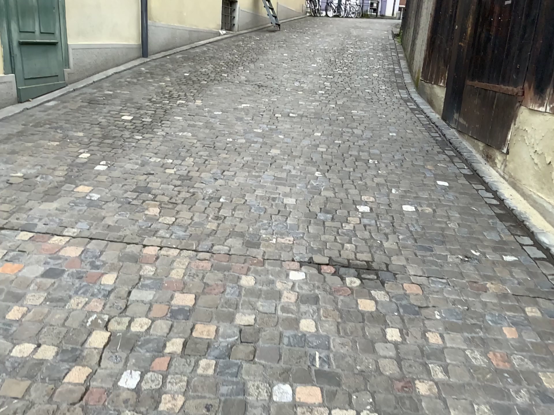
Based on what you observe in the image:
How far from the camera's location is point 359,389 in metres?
1.83

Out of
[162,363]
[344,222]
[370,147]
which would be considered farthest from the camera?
[370,147]

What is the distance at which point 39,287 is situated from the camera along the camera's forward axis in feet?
7.44

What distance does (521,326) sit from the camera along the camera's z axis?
227 cm

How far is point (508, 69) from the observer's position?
13.3 feet

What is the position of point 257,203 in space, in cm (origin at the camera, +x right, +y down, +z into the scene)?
(-11, -3, 331)

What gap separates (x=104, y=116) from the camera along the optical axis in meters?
4.95

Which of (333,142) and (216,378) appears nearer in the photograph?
(216,378)

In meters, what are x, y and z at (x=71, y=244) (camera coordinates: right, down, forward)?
(-1.14, 0.21, 2.62)

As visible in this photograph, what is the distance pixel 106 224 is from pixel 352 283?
1532 mm

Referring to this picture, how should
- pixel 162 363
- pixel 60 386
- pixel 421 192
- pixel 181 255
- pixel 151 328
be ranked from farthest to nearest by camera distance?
pixel 421 192, pixel 181 255, pixel 151 328, pixel 162 363, pixel 60 386

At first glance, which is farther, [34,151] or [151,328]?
[34,151]

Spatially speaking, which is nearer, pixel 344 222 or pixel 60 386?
pixel 60 386

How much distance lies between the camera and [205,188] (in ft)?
11.3

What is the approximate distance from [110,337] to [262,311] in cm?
69

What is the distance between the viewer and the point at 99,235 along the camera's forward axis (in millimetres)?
2723

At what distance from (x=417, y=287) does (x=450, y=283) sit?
0.21 m

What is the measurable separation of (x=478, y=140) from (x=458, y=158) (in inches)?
9.5

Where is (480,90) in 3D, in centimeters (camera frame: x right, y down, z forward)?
(205, -116, 455)

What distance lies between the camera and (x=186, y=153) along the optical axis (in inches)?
161

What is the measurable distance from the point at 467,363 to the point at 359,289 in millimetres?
634

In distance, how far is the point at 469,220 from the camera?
3332mm

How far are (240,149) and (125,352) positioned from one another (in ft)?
8.80
